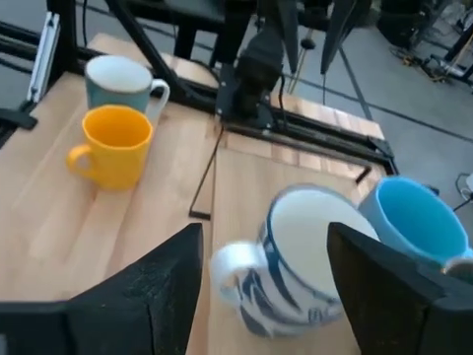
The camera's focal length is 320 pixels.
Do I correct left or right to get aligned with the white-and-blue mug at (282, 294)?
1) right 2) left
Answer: 1
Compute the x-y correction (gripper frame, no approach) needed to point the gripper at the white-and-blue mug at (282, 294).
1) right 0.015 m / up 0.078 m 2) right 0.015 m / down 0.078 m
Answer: 2
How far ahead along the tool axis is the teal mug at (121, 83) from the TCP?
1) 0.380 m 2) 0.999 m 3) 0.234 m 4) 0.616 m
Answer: 1
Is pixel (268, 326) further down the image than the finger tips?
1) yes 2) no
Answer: 1
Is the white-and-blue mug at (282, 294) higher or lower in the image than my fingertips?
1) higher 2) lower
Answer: 2
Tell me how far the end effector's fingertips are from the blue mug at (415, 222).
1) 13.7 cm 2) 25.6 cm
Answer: 2
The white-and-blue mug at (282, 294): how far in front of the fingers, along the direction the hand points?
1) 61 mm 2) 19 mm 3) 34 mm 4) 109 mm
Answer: 1
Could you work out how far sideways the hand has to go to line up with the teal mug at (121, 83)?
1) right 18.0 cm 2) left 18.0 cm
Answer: 2
